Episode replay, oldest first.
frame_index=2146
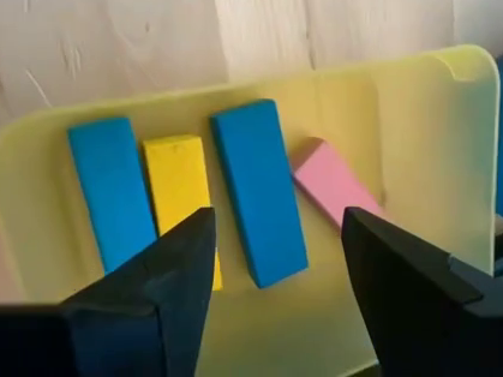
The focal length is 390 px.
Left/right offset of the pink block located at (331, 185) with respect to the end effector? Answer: Right 3.4 cm
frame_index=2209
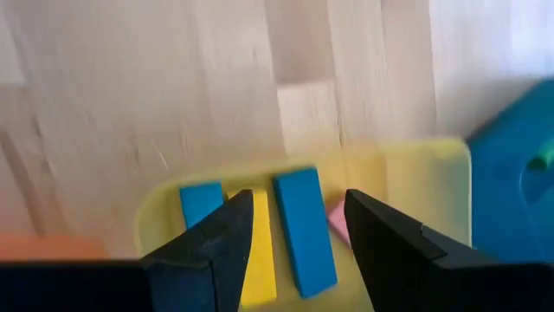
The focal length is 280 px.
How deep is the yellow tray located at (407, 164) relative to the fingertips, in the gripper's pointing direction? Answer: 12.2 cm
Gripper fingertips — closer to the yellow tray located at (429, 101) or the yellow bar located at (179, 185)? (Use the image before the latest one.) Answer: The yellow bar
